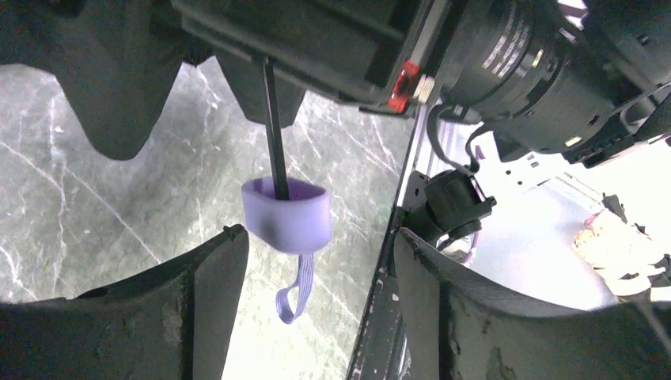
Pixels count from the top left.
In the actual world, the spot at (418, 277) is how far from the spot at (130, 169) in millimeters? Number only. -> 437
In the actual world, the spot at (610, 58) is how far from the spot at (271, 305) in millimeters? Number only. -> 393
In the actual world, the spot at (605, 176) is how far from the spot at (383, 178) in millimeters? Number only. -> 633
How big is the depth gap between the spot at (19, 157) and the spot at (610, 58) in millimeters? Number only. -> 233
the spot at (130, 169) vs the spot at (605, 176), which is further away -> spot at (605, 176)
how far away is the spot at (418, 277) from the camera in this shot
Measure in millimeters. Number only. -> 107
What's the distance from my viewpoint to the spot at (271, 305) in millimeters? Number only. -> 423
